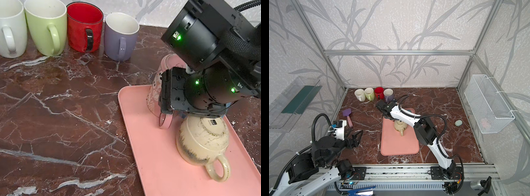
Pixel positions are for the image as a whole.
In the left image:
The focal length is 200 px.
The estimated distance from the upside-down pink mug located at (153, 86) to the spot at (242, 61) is 25.1 centimeters.
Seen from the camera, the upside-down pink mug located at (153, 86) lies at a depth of 44.8 centimeters.
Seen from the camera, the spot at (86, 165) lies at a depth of 37.2 centimeters.
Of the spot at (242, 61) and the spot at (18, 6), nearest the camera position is the spot at (242, 61).
